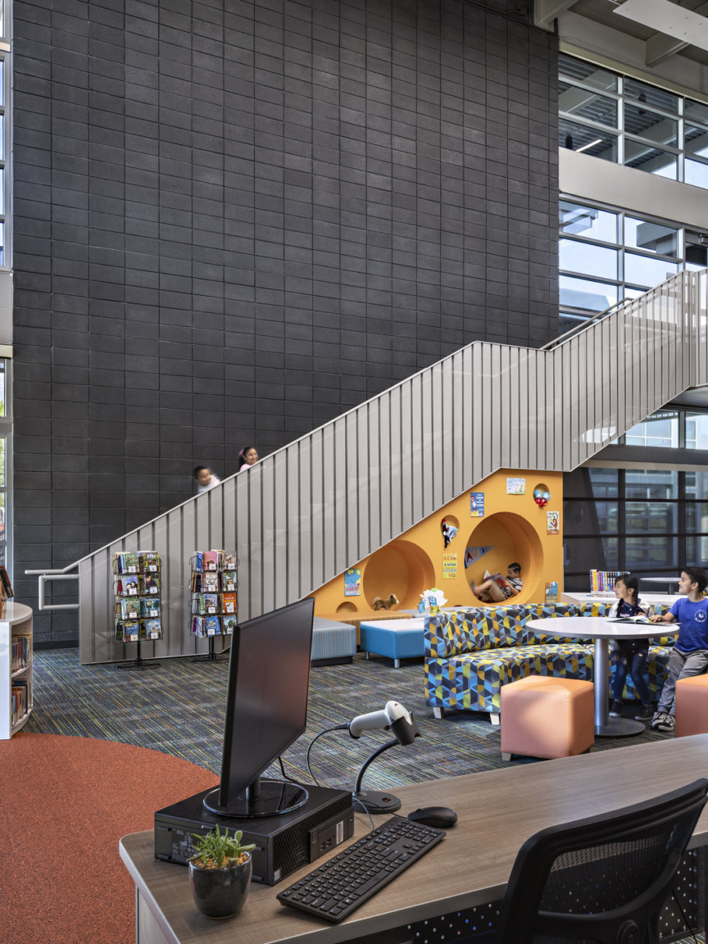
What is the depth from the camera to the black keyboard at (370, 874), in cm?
197.2
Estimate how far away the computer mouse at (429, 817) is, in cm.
229.5
